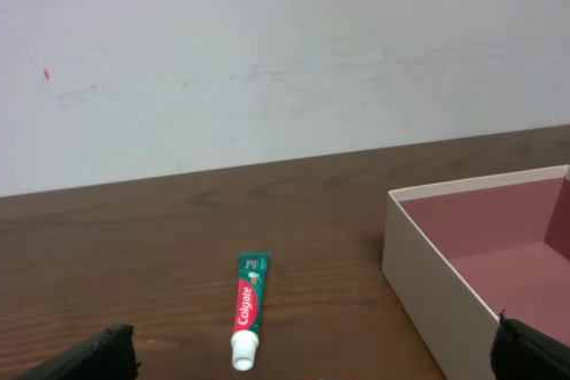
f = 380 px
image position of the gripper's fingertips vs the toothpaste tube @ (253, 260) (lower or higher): lower
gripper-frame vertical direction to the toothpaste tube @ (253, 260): down
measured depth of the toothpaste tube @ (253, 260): 383 millimeters
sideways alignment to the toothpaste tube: 55 millimeters to the left
